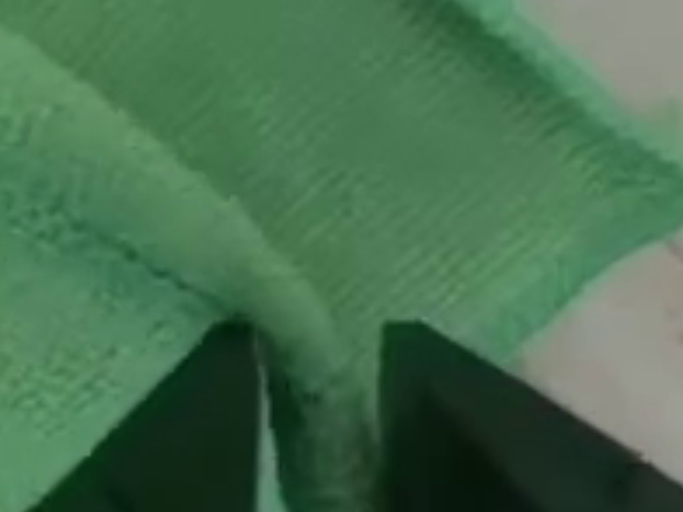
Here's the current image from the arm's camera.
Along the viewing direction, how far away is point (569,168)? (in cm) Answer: 14.4 centimeters
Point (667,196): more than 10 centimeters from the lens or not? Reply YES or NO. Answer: YES
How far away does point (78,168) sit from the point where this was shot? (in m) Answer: 0.136 meters
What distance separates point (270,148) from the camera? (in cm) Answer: 14.0 centimeters
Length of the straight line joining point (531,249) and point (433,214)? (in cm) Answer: 1.3 centimeters
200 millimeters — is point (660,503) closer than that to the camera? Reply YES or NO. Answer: YES
